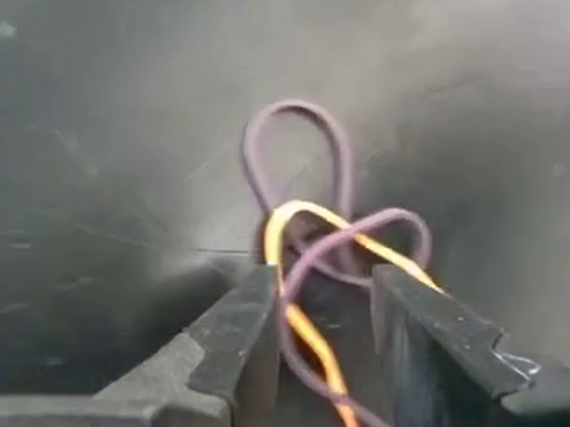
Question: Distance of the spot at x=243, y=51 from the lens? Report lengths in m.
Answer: around 0.128 meters

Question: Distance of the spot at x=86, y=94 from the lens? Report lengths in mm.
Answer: around 117 millimeters

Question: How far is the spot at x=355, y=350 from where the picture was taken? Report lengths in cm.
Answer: around 13.2 centimeters

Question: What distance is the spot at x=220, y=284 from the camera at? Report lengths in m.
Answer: around 0.123 meters

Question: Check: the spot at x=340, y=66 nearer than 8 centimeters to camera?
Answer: no

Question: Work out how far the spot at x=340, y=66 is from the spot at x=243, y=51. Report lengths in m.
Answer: around 0.026 meters

